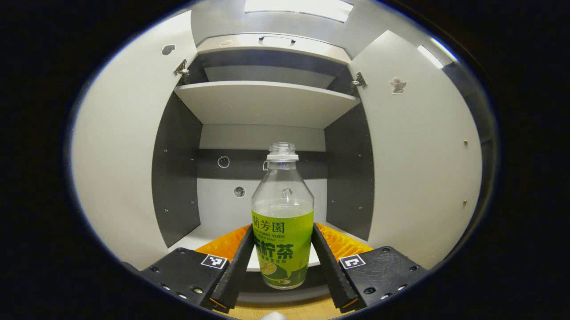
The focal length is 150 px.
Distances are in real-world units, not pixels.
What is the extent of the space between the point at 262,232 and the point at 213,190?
368 mm

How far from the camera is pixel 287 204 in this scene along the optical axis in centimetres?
10.8

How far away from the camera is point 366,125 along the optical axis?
300mm

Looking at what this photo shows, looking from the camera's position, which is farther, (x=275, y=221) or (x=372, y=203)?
(x=372, y=203)

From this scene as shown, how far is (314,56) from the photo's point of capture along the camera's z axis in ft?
0.989

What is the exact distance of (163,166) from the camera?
0.214 m

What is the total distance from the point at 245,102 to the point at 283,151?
0.942 ft

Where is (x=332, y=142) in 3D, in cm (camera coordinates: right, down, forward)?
(17.0, -7.4, 47.4)

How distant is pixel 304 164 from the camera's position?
1.629ft

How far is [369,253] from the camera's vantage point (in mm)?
63

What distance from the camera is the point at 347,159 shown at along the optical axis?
15.24 inches

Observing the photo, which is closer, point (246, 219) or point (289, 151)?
point (289, 151)

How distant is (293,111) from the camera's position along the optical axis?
0.402 m

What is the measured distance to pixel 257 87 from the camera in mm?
272

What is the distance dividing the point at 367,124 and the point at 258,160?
34.5 centimetres

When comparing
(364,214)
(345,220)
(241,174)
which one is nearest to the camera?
(364,214)

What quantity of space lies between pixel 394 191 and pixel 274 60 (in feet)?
1.612

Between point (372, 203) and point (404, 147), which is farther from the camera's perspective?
point (372, 203)

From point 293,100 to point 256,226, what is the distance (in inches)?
13.35

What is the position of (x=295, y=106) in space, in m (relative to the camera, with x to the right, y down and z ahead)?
(0.031, -0.176, 0.371)

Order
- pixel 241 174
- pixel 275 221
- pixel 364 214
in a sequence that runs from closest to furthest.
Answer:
1. pixel 275 221
2. pixel 364 214
3. pixel 241 174

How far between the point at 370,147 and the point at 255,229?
0.309 metres

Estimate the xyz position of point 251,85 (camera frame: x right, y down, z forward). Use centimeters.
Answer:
(-7.1, -18.7, 26.0)
